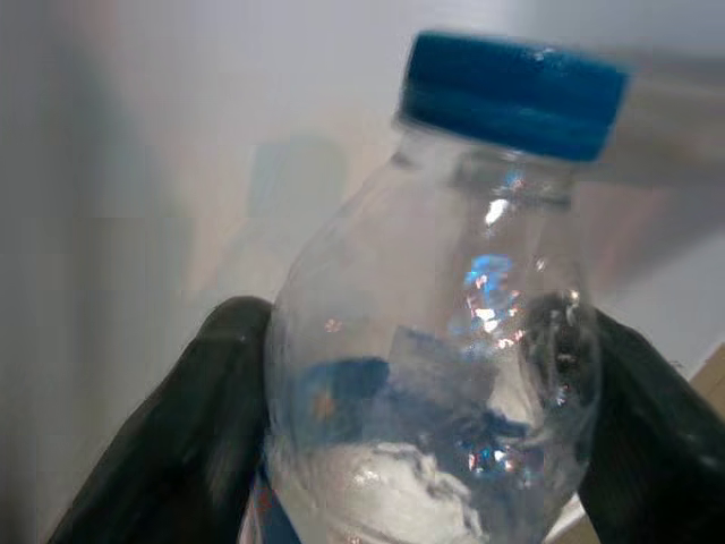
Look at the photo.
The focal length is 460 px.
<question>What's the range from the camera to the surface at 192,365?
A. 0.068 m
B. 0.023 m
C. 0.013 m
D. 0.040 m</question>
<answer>A. 0.068 m</answer>
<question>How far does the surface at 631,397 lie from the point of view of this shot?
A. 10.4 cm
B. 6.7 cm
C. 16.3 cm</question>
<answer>B. 6.7 cm</answer>
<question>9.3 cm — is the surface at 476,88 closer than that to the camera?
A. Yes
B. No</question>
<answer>A. Yes</answer>
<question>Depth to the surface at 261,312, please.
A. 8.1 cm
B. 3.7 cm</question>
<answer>A. 8.1 cm</answer>
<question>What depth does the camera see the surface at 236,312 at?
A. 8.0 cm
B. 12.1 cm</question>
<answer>A. 8.0 cm</answer>
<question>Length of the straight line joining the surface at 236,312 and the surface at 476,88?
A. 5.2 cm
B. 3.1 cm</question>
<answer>A. 5.2 cm</answer>
